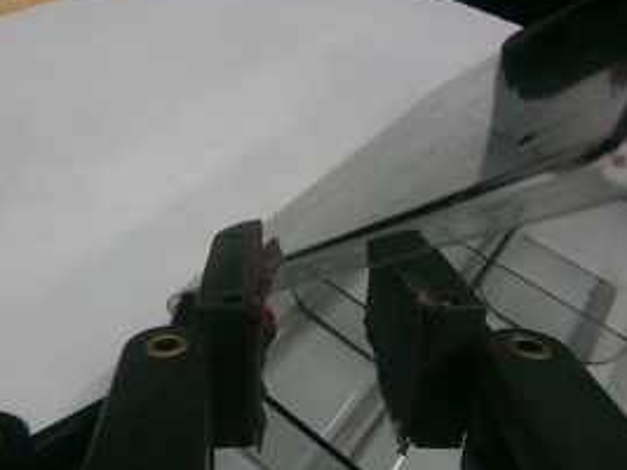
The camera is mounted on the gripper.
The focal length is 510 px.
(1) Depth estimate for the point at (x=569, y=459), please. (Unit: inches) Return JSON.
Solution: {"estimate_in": 2.2}
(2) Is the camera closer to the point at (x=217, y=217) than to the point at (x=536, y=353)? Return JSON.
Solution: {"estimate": false}
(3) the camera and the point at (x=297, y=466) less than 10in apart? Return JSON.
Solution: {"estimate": true}
